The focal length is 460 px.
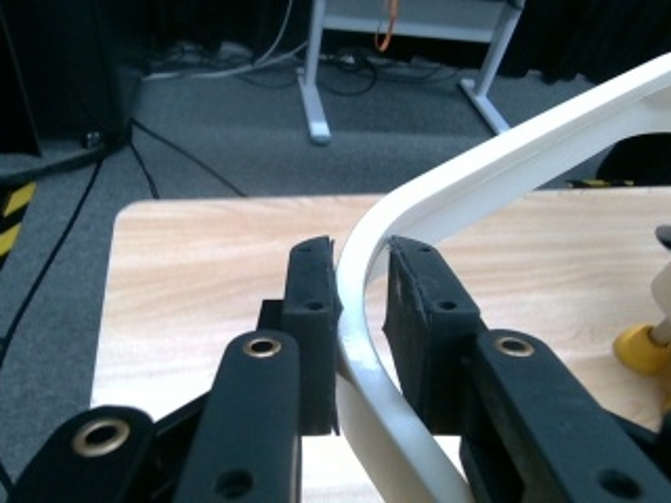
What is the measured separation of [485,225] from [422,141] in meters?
1.30

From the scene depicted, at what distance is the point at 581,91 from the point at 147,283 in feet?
8.01

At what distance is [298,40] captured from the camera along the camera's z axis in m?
1.83

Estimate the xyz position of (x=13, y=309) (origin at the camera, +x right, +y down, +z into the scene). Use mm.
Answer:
(-703, 126, 957)

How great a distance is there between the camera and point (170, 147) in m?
1.42

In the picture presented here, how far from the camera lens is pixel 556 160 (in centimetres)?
16.0

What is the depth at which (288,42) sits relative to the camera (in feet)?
5.99

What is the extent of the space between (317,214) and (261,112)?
4.386ft

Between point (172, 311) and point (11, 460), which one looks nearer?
point (172, 311)

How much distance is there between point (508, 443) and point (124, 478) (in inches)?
1.83

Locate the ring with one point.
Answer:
[518,158]

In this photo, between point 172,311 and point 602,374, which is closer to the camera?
point 172,311

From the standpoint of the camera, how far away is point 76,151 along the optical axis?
129.8 cm

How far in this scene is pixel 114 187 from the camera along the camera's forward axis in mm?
1256

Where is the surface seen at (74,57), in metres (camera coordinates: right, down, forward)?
(-0.672, -0.499, 1.135)

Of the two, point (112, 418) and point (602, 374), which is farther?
point (602, 374)

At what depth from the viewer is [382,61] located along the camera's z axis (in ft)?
6.82

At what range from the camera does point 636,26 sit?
2.13 metres
